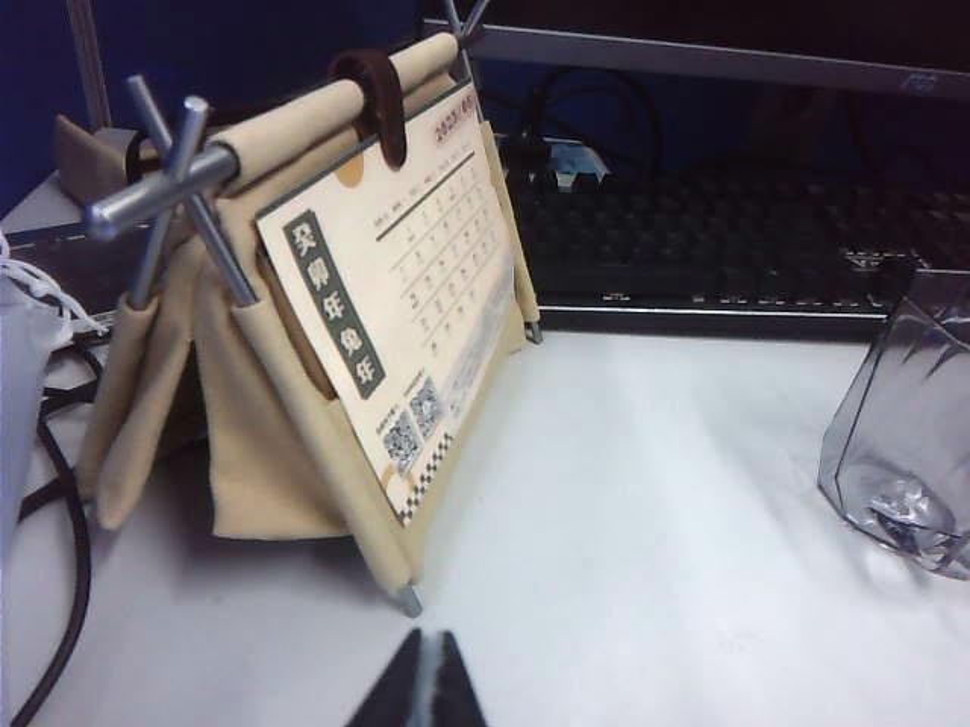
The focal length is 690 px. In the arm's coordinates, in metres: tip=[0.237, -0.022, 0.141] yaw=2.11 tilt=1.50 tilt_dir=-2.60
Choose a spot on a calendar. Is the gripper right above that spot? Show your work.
Calendar: at (402, 303)
Where the gripper would land: below the image
Gap right in the image: about -0.025 m
Gap up in the image: about 0.159 m
Image right, in the arm's axes = (cos(yaw), sin(yaw)) = (cos(2.11), sin(2.11)) = (-0.513, 0.858)
Image up, in the arm's axes = (-sin(yaw), cos(yaw)) = (-0.858, -0.513)
Move = gap right * image right + gap up * image up = -0.025 * (-0.513, 0.858) + 0.159 * (-0.858, -0.513) = (-0.124, -0.103) m
New position = tip + move = (0.237, -0.022) + (-0.124, -0.103) = (0.113, -0.125) m
Length of the move = sqrt((-0.124)^2 + (-0.103)^2) = 0.161 m
Lined up (within 0.02 m)? 0.161 >= 0.02, so no
